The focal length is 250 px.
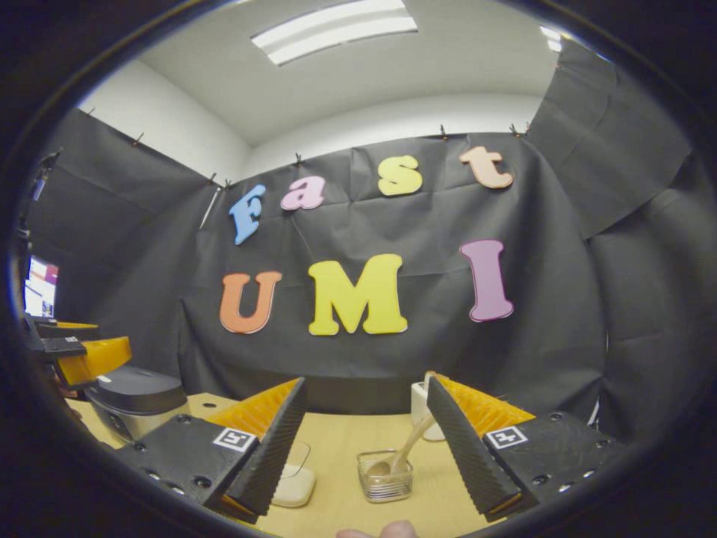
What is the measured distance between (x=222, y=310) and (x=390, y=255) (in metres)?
0.80

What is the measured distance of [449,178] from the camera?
97.0 cm

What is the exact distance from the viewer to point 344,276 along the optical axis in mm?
895

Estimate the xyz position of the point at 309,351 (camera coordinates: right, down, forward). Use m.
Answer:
(-0.175, 0.329, 0.817)

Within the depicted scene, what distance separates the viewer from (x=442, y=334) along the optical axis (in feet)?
2.32

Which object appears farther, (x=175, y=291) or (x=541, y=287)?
(x=175, y=291)

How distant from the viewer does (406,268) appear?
32.83 inches

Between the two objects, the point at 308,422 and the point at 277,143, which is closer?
the point at 308,422

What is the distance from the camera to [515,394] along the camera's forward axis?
0.58m

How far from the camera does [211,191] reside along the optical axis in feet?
4.84

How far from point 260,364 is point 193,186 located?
4.579ft

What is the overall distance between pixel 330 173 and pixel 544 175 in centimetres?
107.0

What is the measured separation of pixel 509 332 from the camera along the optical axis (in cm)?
65.7

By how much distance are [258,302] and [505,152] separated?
1.43m

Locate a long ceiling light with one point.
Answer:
(334, 30)

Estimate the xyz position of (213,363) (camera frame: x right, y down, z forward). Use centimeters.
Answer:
(-66.6, 46.7, 89.2)

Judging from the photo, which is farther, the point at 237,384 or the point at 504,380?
the point at 237,384

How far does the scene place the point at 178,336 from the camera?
3.204 feet
